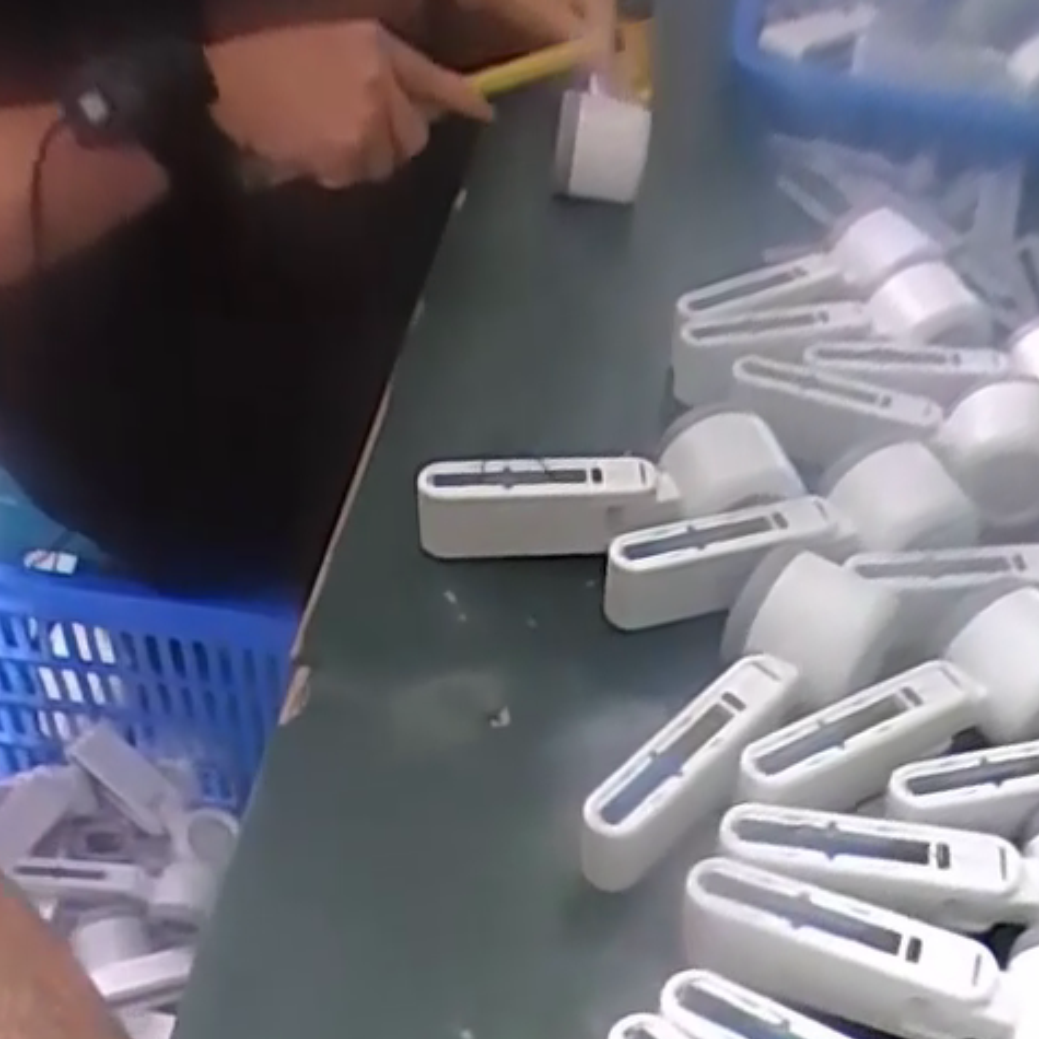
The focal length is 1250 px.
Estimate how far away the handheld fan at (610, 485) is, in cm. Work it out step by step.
Edge pixels: (417, 531), (792, 463)
Actual size ≈ 16.9 cm
Size in the image = √((792 - 417)² + (531 - 463)²) = 381 px
Distance = focal length · actual size / size in the image = 1250 · 16.9 / 381 = 55.4 cm
